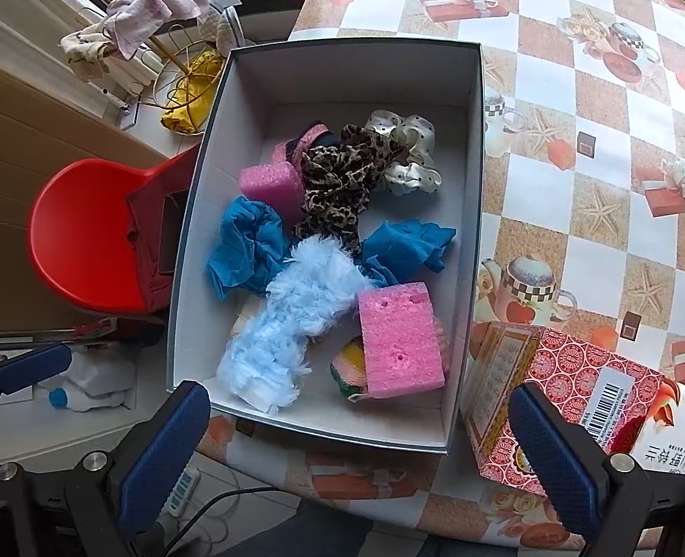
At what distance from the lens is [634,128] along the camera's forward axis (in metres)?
0.260

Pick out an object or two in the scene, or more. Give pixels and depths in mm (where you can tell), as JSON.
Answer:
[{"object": "red patterned carton", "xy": [578, 401], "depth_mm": 134}, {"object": "cream dotted scrunchie", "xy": [413, 153], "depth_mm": 282}, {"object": "grey-rimmed cardboard box", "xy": [463, 243]}, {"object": "leopard-print scrunchie", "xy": [339, 187], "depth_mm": 250}, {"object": "fluffy light-blue duster", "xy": [290, 316], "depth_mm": 251}]

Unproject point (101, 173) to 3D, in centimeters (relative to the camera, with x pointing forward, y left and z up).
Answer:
(58.6, 48.3, 20.8)

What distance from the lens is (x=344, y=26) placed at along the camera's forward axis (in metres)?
0.339

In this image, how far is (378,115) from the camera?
11.17 inches

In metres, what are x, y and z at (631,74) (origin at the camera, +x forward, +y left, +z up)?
(0.260, -0.319, 0.230)

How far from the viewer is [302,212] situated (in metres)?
0.287

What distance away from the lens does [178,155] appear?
2.172 feet

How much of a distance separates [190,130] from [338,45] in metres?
0.936

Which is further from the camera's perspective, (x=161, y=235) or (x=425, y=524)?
(x=161, y=235)

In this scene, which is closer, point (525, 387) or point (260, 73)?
point (525, 387)

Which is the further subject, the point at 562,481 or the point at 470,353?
the point at 470,353

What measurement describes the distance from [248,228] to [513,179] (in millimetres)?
232

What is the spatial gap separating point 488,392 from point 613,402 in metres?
0.080

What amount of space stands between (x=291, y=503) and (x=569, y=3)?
1202mm

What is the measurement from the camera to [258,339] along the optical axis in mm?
247

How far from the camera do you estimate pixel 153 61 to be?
1.004m

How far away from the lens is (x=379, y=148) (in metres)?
0.260
